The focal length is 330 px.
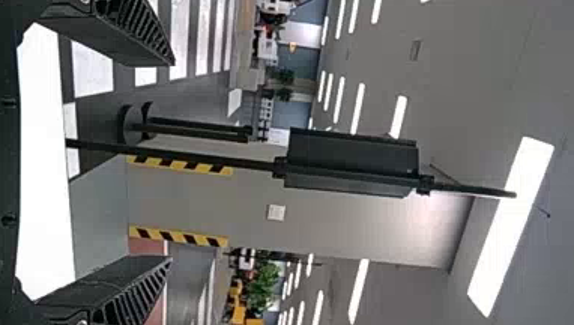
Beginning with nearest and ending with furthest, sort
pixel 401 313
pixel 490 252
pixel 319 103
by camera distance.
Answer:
pixel 490 252 < pixel 401 313 < pixel 319 103

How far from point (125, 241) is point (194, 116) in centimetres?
194.5

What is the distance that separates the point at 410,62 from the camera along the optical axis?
4.076 meters

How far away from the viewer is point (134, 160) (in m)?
2.351

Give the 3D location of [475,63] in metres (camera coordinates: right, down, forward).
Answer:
(1.600, -0.836, 2.701)

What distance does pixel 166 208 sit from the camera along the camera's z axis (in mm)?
2478

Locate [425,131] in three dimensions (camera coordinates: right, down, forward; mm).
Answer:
(1503, -333, 3473)

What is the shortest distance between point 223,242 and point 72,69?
5.057ft

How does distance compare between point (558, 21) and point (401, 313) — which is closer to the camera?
point (558, 21)

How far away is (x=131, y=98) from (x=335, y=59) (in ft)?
26.310

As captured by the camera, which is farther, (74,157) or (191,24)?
(191,24)

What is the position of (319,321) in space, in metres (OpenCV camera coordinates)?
(0.651, 3.188, 6.504)

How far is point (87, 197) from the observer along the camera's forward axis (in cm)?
195.3

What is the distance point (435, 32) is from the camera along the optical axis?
11.509 feet

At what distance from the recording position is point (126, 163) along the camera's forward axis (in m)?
2.373

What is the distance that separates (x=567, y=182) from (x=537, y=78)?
2.332ft

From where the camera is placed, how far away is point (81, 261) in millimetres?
1989

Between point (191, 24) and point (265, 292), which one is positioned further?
point (265, 292)

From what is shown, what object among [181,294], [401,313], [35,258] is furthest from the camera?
[181,294]

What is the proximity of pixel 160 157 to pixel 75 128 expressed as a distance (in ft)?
1.794

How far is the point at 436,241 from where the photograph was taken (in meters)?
2.586

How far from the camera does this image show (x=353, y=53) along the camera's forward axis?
7.403 metres

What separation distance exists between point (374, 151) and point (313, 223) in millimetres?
994
